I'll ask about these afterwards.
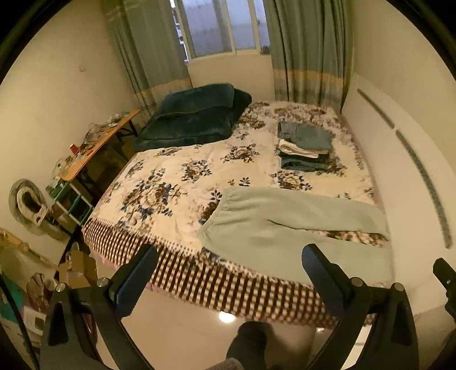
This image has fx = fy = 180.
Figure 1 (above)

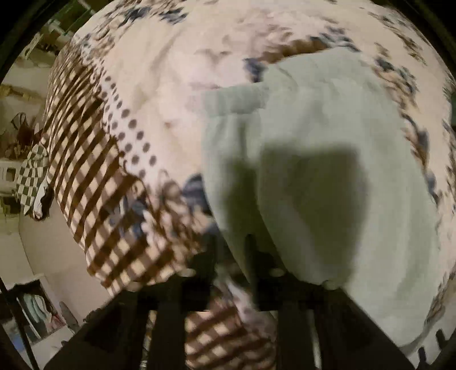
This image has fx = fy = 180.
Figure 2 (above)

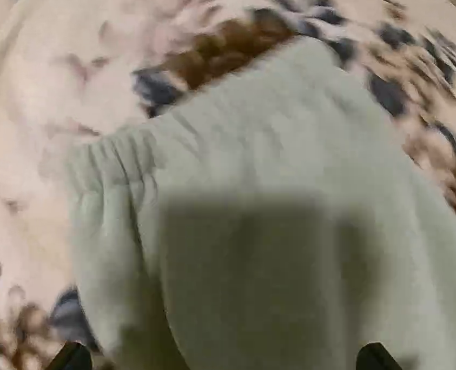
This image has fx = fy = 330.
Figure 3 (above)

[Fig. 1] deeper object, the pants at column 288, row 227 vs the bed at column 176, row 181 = the bed
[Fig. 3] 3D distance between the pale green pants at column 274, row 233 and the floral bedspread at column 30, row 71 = 20cm
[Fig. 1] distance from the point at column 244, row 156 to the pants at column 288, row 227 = 58cm
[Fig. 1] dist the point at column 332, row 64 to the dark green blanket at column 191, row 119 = 155cm
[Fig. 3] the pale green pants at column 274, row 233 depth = 17cm
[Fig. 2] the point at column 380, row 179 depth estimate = 11cm
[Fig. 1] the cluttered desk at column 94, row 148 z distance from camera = 134cm
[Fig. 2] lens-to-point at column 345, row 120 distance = 12cm
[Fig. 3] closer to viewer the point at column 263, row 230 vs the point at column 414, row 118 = the point at column 263, row 230
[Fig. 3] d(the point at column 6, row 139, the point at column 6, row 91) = 4cm
